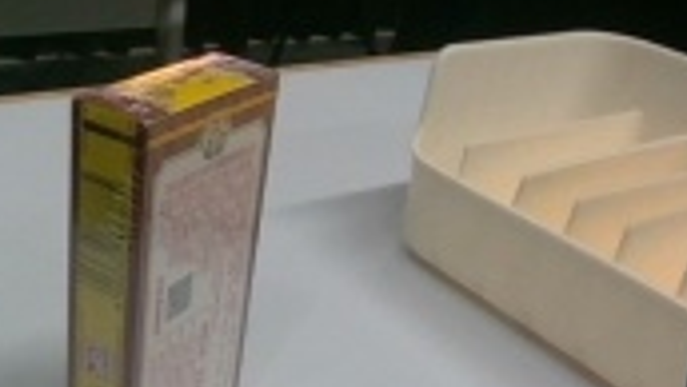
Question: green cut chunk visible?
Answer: Nope.

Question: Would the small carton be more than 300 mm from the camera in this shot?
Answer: Nope.

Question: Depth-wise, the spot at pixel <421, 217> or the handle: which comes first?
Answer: I don't see any handle in this image.

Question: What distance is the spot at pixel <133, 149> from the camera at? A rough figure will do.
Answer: 196 mm.

